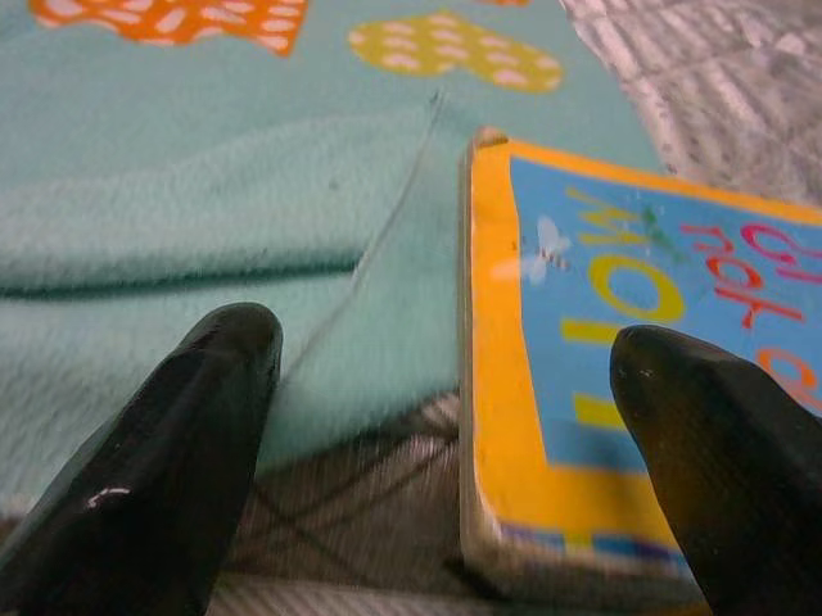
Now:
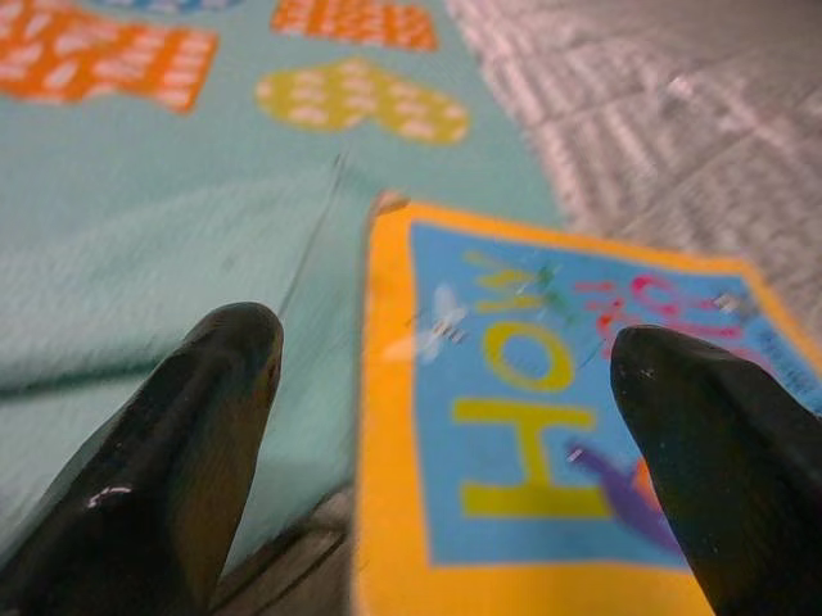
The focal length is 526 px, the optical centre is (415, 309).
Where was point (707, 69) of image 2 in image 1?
[818, 28]
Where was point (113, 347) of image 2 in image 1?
[232, 251]
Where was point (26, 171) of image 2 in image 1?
[145, 100]
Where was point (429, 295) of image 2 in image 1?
[532, 225]
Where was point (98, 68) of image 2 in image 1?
[204, 15]
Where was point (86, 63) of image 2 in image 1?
[193, 11]
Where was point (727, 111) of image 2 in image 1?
out of view
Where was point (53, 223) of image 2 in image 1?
[171, 145]
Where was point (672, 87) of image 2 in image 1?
[781, 45]
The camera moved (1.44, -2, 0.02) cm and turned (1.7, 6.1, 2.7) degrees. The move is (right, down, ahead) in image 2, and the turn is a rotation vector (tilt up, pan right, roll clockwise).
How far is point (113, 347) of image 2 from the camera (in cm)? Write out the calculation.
Match in image 1: (232, 251)
Lens distortion: small
With the camera's turn undone = (232, 251) rotated by (-1.7, -6.1, -2.7) degrees = (165, 275)
Parallax in y = 275 - 347 = -72 px
Pixels from centre = 275 - 309 = -34 px
Depth = (focal length · move down - pixels from centre · move ahead) / parallax = (526 · (-2) - (-34) · 0.02) / (-72) = (-1052 - (-0.68)) / (-72) = -1051.32 / (-72) = 14.6 cm
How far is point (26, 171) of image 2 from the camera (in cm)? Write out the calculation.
Match in image 1: (145, 100)
Lens distortion: small
With the camera's turn undone = (145, 100) rotated by (-1.7, -6.1, -2.7) degrees = (64, 120)
Parallax in y = 120 - 171 = -51 px
Pixels from centre = 120 - 309 = -189 px
Depth = (focal length · move down - pixels from centre · move ahead) / parallax = (526 · (-2) - (-189) · 0.02) / (-51) = (-1052 - (-3.78)) / (-51) = -1048.22 / (-51) = 20.6 cm
